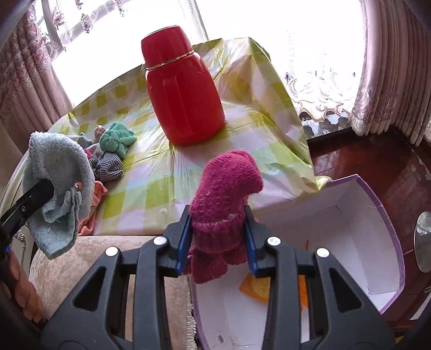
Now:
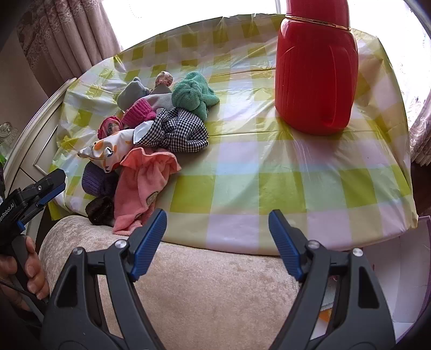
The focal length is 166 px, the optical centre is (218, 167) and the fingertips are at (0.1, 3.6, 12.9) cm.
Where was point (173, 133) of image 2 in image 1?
[100, 169]
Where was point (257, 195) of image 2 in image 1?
[145, 196]
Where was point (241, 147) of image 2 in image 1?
[141, 169]
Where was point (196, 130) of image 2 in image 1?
[114, 164]
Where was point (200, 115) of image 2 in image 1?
[119, 153]
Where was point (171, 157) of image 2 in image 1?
[99, 184]
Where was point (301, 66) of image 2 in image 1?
[158, 101]
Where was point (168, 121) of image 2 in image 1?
[97, 162]
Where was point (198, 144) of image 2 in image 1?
[116, 173]
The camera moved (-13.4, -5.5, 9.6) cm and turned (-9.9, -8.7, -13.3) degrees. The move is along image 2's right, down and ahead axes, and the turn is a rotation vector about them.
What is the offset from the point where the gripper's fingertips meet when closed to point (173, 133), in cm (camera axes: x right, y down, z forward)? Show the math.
Match in image 1: (100, 169)
Lens distortion: too large to triangulate
Estimated depth ~ 22.9 cm
Right of the camera ~ -6.4 cm
Down from the camera ~ -4.8 cm
Offset = (right, down, depth) - fingertips = (-6.4, -4.8, 22.9) - (0.1, 3.6, 12.9) = (-6.5, -8.4, 10.0) cm
Between the fingers? no
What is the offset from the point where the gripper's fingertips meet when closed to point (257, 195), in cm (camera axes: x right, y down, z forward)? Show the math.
Match in image 1: (145, 196)
Lens distortion: too large to triangulate
Estimated depth ~ 19.1 cm
Right of the camera ~ 4.7 cm
Down from the camera ~ 3.3 cm
Offset = (right, down, depth) - fingertips = (4.7, 3.3, 19.1) - (0.1, 3.6, 12.9) = (4.6, -0.3, 6.2) cm
Between the fingers? no
